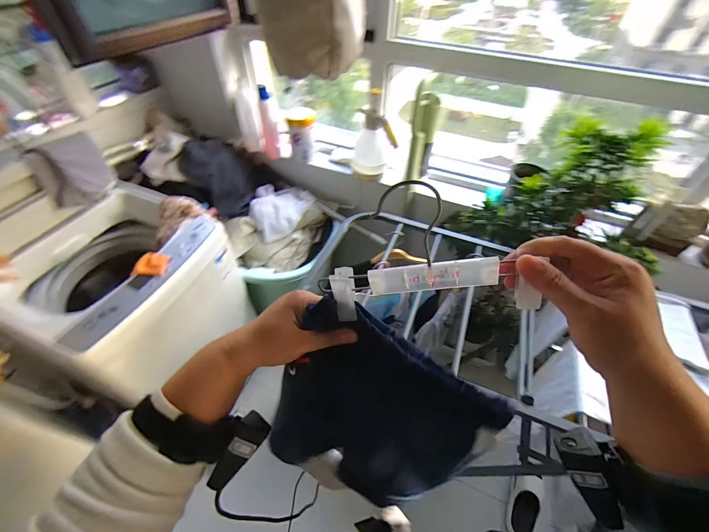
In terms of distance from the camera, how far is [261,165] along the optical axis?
145.5 centimetres

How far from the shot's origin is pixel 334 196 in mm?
1415

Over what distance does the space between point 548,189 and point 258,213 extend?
101.9cm

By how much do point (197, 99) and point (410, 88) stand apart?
0.932m

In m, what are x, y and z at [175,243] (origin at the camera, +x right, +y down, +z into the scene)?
(-0.513, -0.065, 0.887)

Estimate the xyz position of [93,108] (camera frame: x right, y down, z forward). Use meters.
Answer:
(-0.964, -0.581, 1.144)

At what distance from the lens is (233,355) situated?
0.985ft

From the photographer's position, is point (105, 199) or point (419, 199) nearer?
point (105, 199)

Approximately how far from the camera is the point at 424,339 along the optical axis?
892 mm

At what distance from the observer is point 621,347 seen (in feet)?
0.691

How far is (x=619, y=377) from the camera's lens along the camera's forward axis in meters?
0.223

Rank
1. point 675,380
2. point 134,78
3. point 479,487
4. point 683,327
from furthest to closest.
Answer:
point 134,78 > point 479,487 > point 683,327 > point 675,380

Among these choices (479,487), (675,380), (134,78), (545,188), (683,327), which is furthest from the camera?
(134,78)

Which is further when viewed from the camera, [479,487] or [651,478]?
[479,487]

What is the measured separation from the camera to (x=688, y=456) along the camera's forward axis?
0.203m

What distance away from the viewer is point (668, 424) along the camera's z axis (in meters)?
0.209

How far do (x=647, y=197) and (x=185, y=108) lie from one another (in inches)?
69.62

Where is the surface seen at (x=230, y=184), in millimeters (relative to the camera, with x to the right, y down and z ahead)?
(-492, -325, 1236)

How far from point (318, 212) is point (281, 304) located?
115.3 centimetres

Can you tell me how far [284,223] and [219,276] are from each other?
401mm

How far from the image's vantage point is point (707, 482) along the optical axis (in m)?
0.197

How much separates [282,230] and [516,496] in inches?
52.95

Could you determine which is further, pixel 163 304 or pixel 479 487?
pixel 479 487
